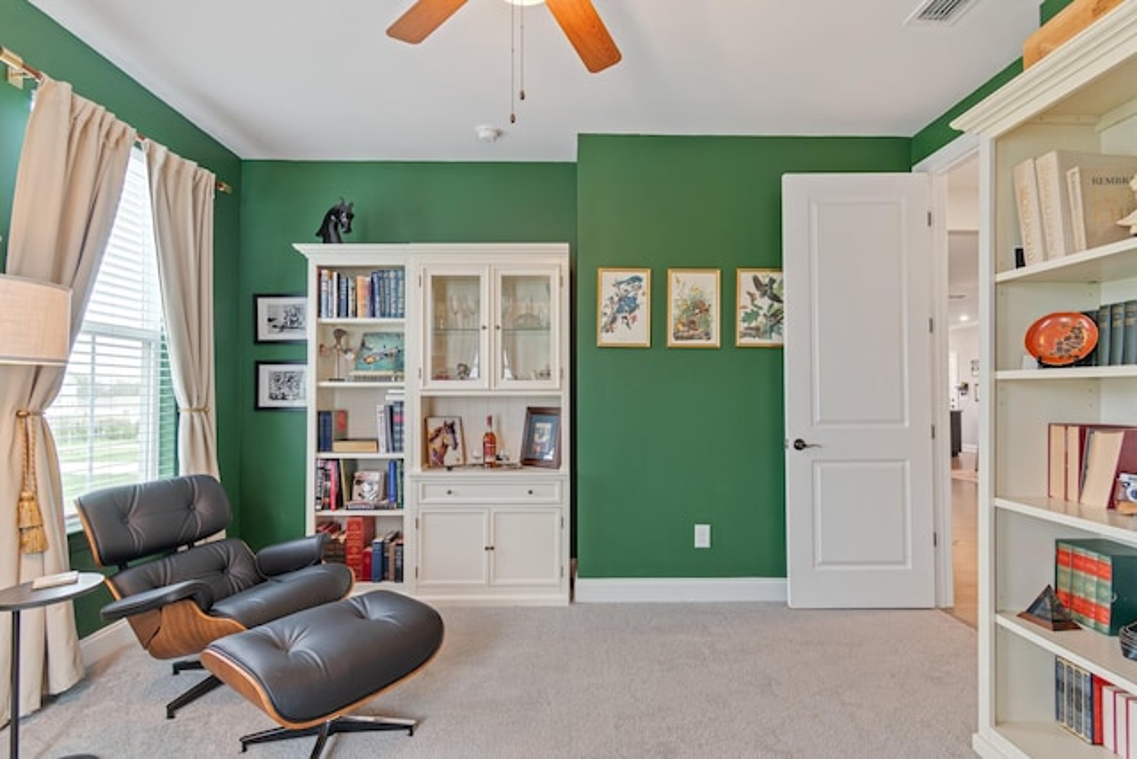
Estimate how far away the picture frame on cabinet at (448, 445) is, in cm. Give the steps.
Edges: (445, 416), (445, 467)
Physical span ≈ 31.1 cm
Span in pixels = 467 - 416 = 51 px
Focal length ≈ 590 px
Depth = focal length · physical span / span in pixels = 590 · 31.1 / 51 = 359.8 cm
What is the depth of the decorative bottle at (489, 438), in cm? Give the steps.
Edges: (490, 414), (489, 467)
Physical span ≈ 32.0 cm
Span in pixels = √((490 - 489)² + (467 - 414)²) = 53 px
Depth = focal length · physical span / span in pixels = 590 · 32.0 / 53 = 356.2 cm
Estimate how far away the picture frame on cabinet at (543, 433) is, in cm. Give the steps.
Edges: (542, 407), (540, 467)
Physical span ≈ 36.3 cm
Span in pixels = √((542 - 540)² + (467 - 407)²) = 60 px
Depth = focal length · physical span / span in pixels = 590 · 36.3 / 60 = 356.9 cm
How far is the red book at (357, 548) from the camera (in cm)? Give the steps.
Edges: (360, 516), (357, 581)
Physical span ≈ 39.1 cm
Span in pixels = √((360 - 357)² + (581 - 516)²) = 65 px
Depth = focal length · physical span / span in pixels = 590 · 39.1 / 65 = 354.9 cm
